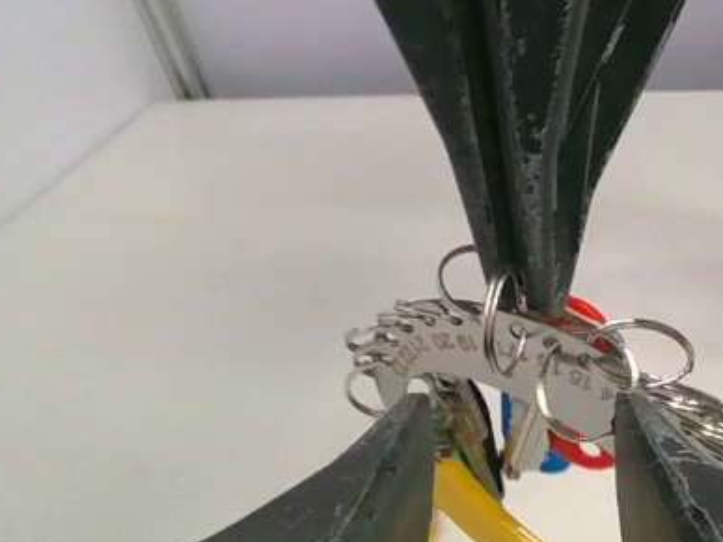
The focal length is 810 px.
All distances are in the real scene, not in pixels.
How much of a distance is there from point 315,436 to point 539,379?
331 mm

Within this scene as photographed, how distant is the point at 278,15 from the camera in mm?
891

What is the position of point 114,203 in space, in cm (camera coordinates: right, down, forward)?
(-21.1, -5.8, 77.6)

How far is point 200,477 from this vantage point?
1.539 ft

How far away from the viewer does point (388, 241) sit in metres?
0.613

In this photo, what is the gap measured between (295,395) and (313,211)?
8.36 inches

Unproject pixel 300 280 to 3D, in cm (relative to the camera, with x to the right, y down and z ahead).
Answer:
(-4.0, 0.7, 60.1)

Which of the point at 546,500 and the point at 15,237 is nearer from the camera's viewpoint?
the point at 546,500

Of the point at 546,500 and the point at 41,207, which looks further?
the point at 41,207

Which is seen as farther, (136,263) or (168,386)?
(136,263)

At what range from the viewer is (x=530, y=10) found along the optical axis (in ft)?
0.408

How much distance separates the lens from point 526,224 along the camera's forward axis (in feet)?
0.489

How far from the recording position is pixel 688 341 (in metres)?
0.443

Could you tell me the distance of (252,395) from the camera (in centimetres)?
51.4

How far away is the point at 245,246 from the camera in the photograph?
0.659 metres

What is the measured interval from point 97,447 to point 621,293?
33.1 cm

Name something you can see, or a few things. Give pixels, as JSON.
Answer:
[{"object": "keyring", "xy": [470, 354]}]

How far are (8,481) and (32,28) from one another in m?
0.470
